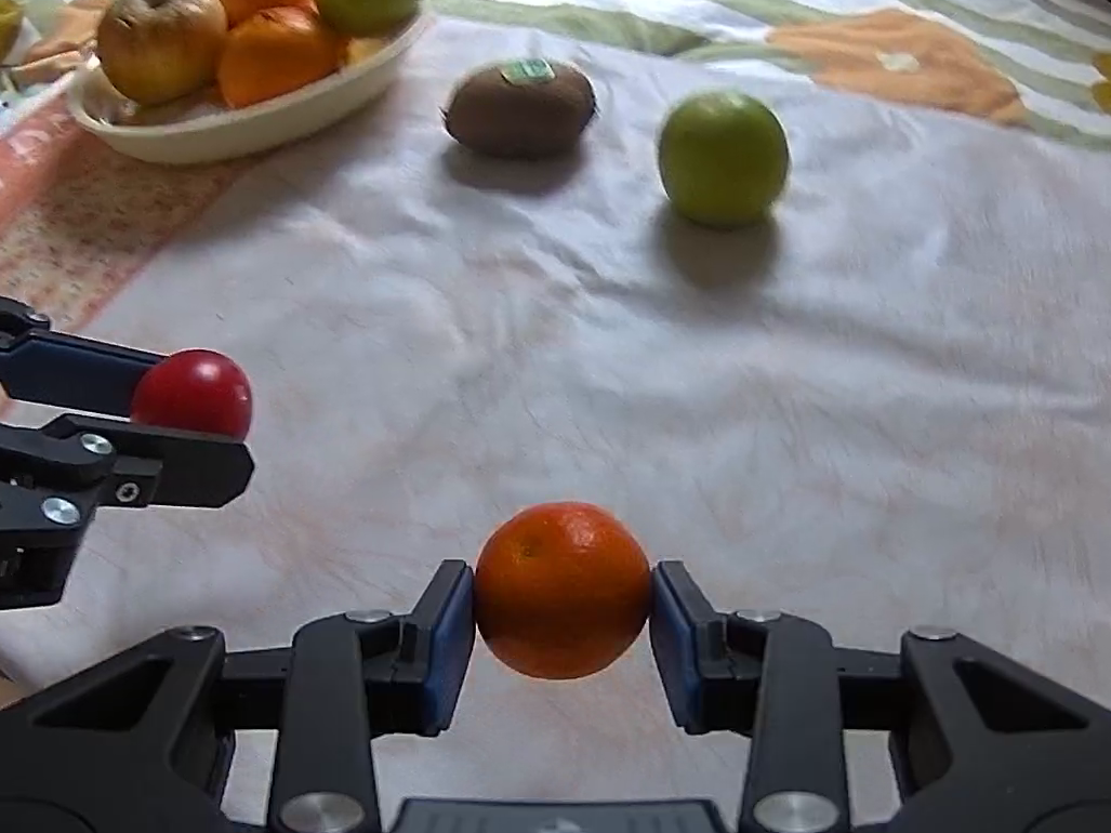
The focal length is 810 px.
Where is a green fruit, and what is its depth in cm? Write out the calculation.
Pixel: (722, 141)
Opposite edges: (659, 159), (789, 159)
Size in pixels = 789 - 659 = 130 px
Actual size ≈ 4.9 cm
Depth = focal length · actual size / size in pixels = 810 · 4.9 / 130 = 30.5 cm
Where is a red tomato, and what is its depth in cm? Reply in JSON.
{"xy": [194, 391], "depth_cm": 18.0}
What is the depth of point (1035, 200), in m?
0.320
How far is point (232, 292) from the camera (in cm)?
29.1
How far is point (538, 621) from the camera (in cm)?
13.0
